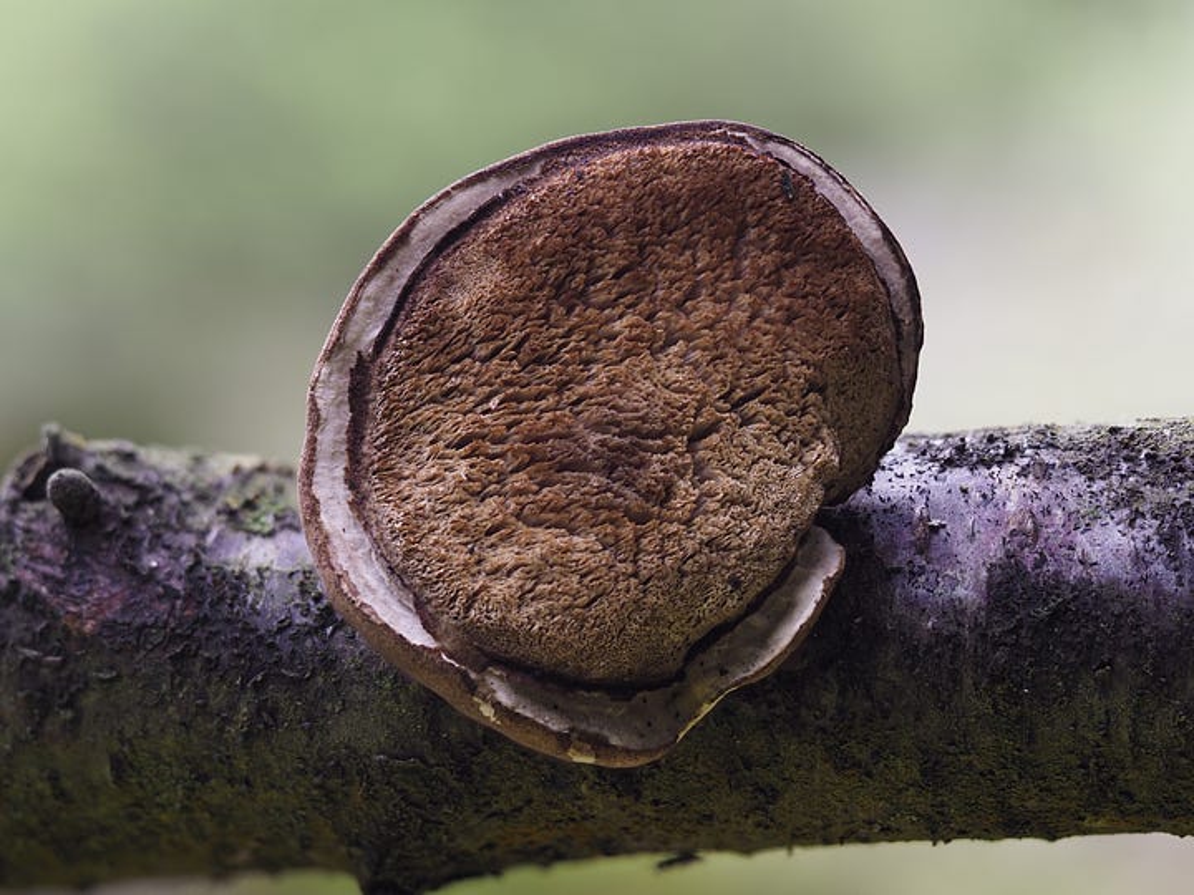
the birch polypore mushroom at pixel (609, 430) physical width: 80 millimetres
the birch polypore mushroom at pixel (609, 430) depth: 208 millimetres
